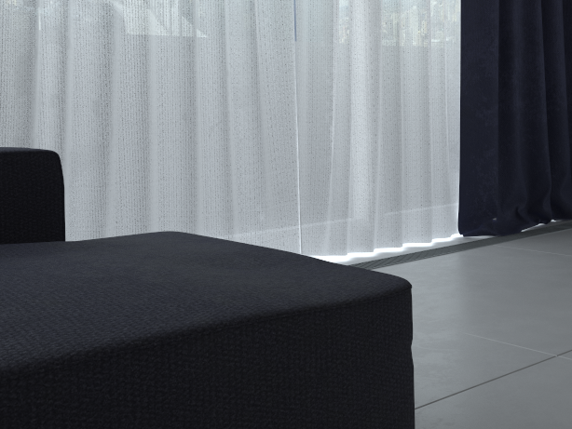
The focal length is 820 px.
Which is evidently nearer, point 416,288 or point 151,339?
point 151,339

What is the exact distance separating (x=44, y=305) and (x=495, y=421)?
32.8 inches

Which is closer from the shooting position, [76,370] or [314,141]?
[76,370]

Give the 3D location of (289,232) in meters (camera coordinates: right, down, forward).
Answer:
(0.01, 0.06, 2.99)

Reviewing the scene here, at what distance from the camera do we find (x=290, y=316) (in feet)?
3.85

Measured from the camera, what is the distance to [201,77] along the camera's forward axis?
2749 mm

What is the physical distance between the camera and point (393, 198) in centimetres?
328

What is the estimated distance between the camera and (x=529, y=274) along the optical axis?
9.07ft

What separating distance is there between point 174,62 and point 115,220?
53cm

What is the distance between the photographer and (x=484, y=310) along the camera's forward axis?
2.31 meters

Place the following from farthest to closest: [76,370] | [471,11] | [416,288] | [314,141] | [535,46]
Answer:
[535,46] > [471,11] > [314,141] > [416,288] > [76,370]

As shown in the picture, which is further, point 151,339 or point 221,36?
point 221,36

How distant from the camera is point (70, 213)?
2.53 m

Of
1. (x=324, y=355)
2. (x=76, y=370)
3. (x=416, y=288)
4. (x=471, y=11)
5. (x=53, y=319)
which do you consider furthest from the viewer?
(x=471, y=11)

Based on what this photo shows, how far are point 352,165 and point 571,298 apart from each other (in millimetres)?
1067

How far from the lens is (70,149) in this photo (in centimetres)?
250

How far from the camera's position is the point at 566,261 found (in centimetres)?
296

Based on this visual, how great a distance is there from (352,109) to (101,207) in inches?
43.4

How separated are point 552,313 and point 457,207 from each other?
1.37 m

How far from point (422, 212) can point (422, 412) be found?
186 cm

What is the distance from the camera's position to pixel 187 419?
1.09m

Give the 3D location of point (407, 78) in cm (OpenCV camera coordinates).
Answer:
(50, -56, 333)

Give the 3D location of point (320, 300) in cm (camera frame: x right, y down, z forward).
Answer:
(5, 12, 123)
